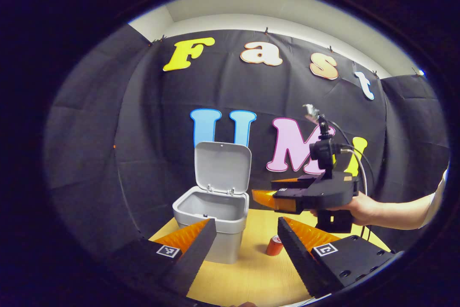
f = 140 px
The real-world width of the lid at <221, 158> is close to 8.3 inches.
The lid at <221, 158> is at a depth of 18.7 inches.
